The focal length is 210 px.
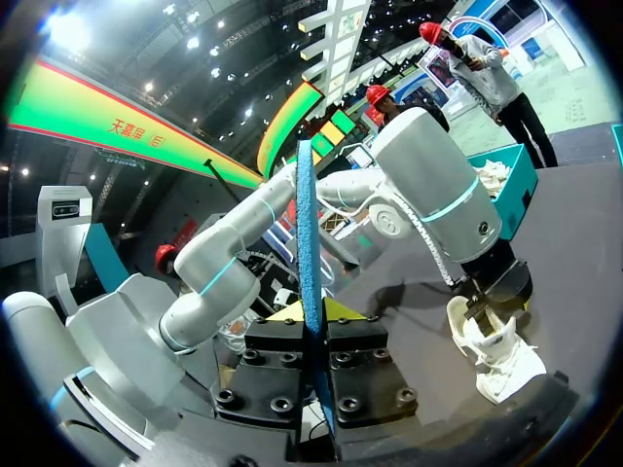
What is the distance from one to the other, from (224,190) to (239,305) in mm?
7335

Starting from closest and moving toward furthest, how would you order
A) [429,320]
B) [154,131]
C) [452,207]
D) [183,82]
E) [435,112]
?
[452,207], [429,320], [435,112], [183,82], [154,131]

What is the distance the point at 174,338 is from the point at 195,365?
0.353 ft

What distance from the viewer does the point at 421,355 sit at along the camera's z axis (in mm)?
374

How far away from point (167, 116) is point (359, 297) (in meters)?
6.084

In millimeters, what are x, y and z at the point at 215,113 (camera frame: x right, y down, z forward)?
(-3010, -3322, 5025)

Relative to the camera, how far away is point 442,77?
15.535 feet

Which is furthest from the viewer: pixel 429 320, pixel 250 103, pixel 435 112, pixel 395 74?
pixel 395 74

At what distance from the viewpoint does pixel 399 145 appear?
194 millimetres

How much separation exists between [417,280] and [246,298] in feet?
1.817

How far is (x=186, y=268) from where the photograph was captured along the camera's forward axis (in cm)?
35.8

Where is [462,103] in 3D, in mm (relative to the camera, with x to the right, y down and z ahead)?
(4395, -3602, 4205)

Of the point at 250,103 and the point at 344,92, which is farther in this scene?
the point at 344,92

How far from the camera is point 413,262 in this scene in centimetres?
74.7

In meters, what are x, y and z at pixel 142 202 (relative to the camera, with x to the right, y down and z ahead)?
(-5.957, -0.725, 5.217)

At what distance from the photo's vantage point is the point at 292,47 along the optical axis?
4.566 metres

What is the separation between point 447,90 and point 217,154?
8.098 metres

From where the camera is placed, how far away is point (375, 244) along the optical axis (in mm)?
3504

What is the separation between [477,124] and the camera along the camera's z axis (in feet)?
10.679

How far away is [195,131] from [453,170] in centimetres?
672.8

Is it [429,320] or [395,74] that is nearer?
[429,320]

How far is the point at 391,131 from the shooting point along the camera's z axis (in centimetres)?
19.7

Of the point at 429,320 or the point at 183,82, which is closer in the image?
the point at 429,320
